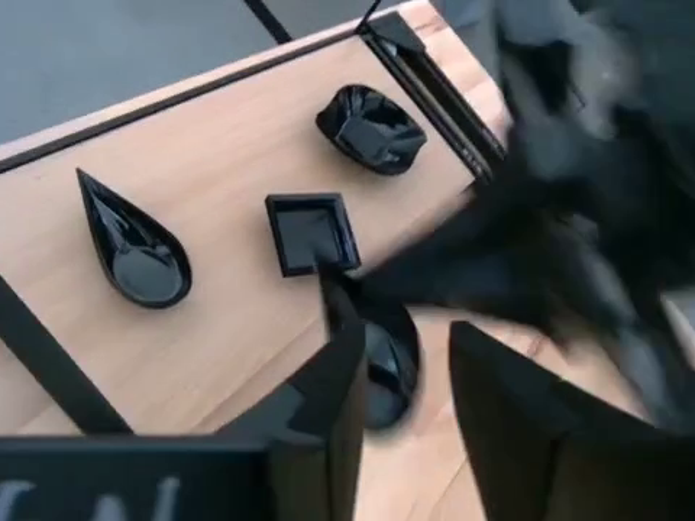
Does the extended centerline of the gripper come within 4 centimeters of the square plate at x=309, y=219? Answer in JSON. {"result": false}
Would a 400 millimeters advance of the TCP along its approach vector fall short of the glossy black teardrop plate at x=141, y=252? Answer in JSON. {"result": false}
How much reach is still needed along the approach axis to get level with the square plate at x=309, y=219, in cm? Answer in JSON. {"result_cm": 25.5}
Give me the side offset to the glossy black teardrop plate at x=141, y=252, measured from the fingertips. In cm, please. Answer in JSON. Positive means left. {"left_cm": 15.3}
